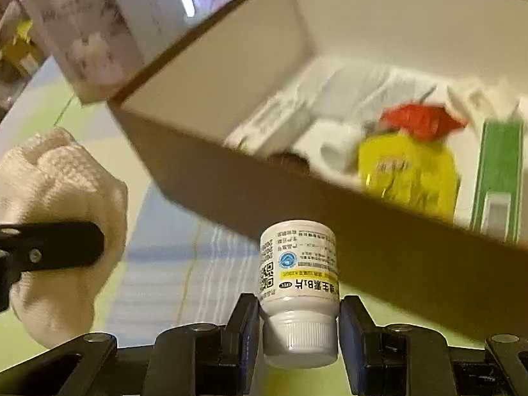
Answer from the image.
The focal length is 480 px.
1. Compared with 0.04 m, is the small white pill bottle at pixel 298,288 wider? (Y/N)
N
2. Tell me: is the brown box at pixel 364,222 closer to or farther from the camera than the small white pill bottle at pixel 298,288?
Farther
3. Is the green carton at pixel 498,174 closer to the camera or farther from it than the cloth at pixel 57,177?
Farther
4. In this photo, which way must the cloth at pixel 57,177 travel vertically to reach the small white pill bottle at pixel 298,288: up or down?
Down
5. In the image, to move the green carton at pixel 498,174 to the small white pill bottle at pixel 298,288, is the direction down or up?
Down
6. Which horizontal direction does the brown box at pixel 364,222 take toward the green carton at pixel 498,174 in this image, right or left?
Right
